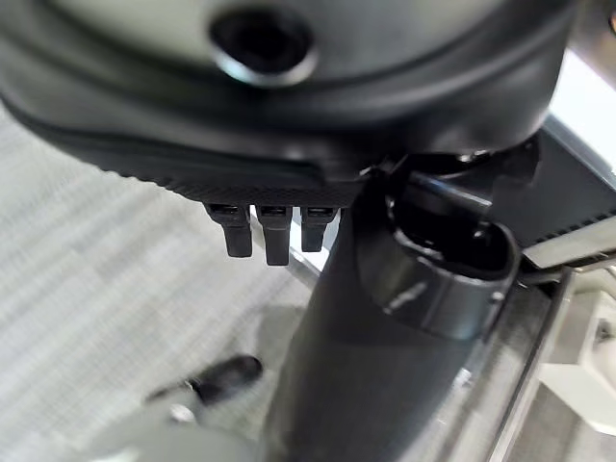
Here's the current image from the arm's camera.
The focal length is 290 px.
From where the picture was taken, the point at 28,404 is about 0.509 m away.
The distance from the camera to the point at 166,347 is 0.574 m.
The point at 9,343 appears at a camera distance of 0.527 m.
The z-distance from the camera to the point at 137,197 is 0.633 m.
The camera is separated from the point at 506,187 by 0.079 m.
As for the point at 410,327 and the point at 68,433, the farther away is the point at 68,433.
